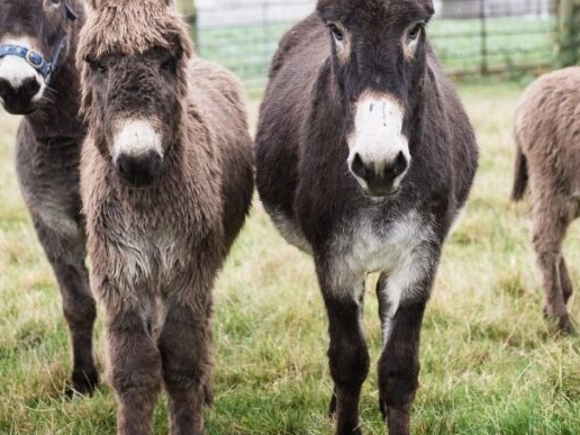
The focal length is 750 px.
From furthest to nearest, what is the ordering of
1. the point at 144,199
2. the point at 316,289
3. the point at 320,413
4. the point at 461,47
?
1. the point at 461,47
2. the point at 316,289
3. the point at 320,413
4. the point at 144,199

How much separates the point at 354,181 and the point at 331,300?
547 millimetres

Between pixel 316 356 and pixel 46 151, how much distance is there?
1852 mm

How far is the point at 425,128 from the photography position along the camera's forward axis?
3.04m

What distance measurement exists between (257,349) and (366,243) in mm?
1634

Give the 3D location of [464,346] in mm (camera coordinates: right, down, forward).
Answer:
(984, 724, 4245)

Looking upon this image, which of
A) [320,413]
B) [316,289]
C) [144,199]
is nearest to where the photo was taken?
[144,199]

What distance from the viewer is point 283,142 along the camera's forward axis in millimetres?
3808

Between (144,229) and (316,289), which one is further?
(316,289)

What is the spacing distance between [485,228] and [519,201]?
0.39m

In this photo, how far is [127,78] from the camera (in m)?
2.94

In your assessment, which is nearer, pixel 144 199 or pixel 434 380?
pixel 144 199

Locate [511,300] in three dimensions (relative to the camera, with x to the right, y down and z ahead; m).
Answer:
(1.46, 0.54, 4.93)

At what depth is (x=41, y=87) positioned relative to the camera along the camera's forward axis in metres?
3.58

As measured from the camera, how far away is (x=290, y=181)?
12.1 ft

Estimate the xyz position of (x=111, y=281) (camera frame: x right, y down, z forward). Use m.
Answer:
(-0.75, 0.27, 3.23)

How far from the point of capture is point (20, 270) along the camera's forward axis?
5891 millimetres

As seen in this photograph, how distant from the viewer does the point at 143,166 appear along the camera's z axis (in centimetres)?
282

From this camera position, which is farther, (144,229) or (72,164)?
(72,164)

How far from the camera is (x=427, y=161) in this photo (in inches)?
119

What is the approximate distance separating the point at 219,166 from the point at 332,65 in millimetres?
822

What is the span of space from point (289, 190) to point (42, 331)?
2.17m

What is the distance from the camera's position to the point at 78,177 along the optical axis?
3966mm
